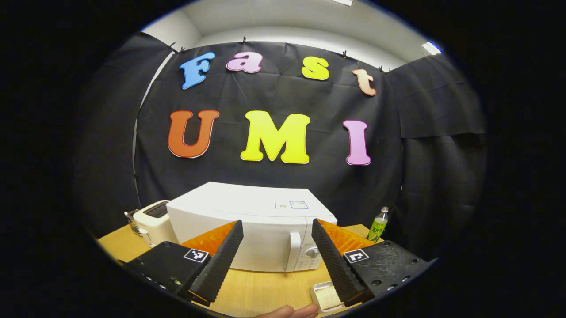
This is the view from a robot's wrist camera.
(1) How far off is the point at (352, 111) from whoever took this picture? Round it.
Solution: ~0.71 metres
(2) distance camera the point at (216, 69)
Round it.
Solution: ~0.62 metres
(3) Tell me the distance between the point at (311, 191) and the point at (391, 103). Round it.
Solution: ~0.93 metres
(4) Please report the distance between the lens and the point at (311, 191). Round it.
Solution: ~0.68 metres
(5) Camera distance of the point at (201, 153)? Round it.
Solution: ~0.64 metres
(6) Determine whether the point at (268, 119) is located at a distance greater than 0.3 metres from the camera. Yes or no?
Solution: yes
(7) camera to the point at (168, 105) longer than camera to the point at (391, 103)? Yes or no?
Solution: no
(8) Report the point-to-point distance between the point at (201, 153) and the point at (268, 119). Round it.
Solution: ~0.39 metres
